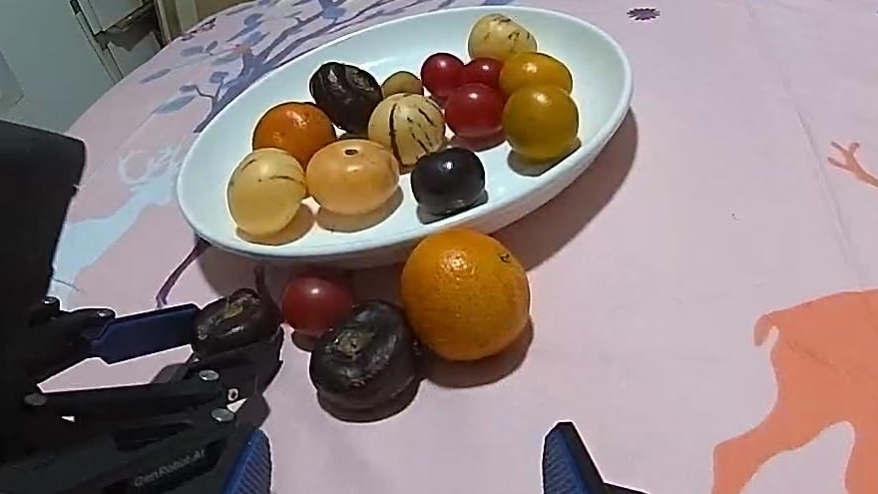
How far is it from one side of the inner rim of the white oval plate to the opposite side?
Roughly 24.8 cm.
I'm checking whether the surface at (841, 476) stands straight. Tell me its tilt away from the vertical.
Roughly 90°.
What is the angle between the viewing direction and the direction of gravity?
Roughly 51°.
